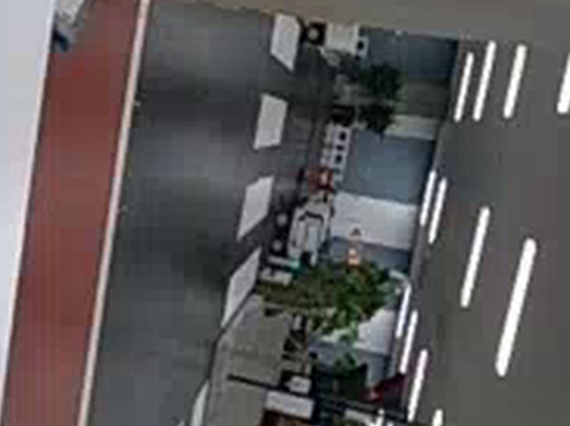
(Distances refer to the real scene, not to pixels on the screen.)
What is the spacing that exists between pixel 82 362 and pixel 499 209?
5975mm

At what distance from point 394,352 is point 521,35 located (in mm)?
11047

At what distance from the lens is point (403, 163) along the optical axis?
14013 millimetres

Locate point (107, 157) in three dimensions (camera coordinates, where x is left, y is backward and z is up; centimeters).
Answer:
(82.3, -304.7, 25.9)

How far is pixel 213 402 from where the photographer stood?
22.727 ft

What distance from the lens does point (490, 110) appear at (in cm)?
966.8

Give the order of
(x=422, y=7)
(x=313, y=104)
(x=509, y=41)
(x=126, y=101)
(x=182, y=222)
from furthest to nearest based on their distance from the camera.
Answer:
(x=313, y=104) > (x=182, y=222) > (x=126, y=101) > (x=509, y=41) > (x=422, y=7)

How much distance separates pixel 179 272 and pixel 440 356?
19.466 ft

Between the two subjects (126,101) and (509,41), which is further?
(126,101)

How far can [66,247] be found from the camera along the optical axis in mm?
2797

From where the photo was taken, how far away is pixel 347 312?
922.7 cm

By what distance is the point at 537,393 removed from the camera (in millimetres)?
5471

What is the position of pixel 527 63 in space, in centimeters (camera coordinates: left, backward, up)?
(-276.3, -799.1, 172.4)

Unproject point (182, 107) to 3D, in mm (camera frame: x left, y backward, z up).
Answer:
(629, -4031, 641)

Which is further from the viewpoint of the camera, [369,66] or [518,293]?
[369,66]

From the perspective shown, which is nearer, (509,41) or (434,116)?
(509,41)

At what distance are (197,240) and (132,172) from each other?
1805mm

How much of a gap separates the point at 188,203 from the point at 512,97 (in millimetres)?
5239

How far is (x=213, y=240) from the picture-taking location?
18.558ft

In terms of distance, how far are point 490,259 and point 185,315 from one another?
14.001 ft

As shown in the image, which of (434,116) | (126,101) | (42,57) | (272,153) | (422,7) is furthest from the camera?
(434,116)

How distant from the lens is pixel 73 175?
2.70m

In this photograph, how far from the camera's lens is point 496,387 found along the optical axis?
6672mm
